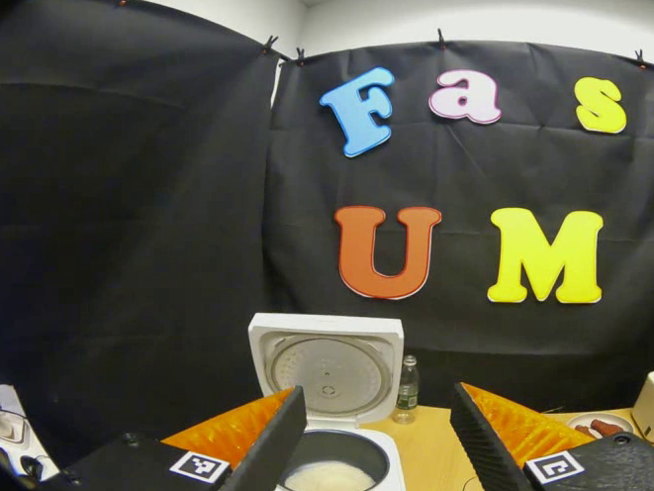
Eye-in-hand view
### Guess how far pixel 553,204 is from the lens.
66.6 cm

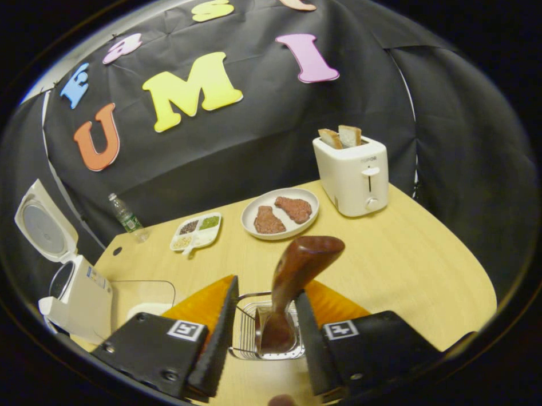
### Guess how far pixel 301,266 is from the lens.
8.6 cm

